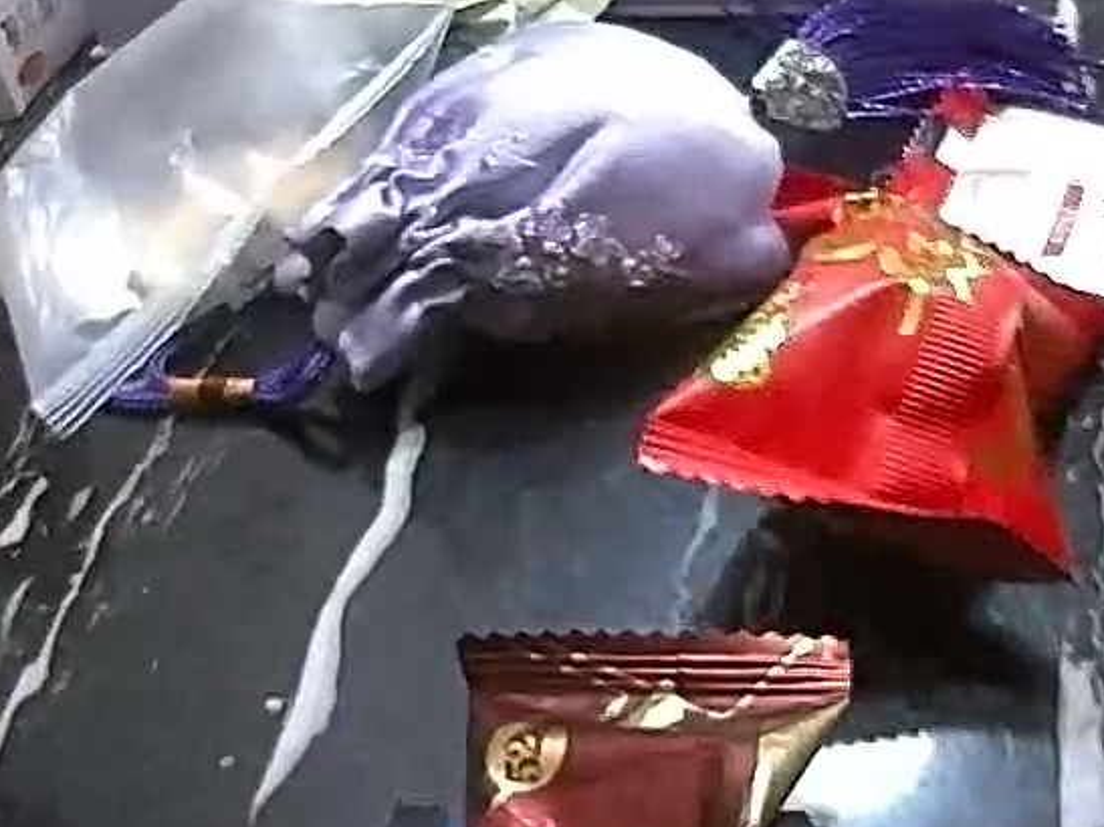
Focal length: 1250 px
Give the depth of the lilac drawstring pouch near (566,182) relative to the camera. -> ~0.170m
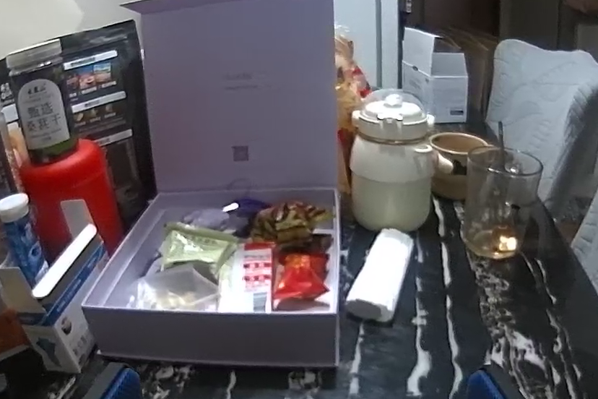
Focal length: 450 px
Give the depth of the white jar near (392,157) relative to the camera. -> ~0.471m
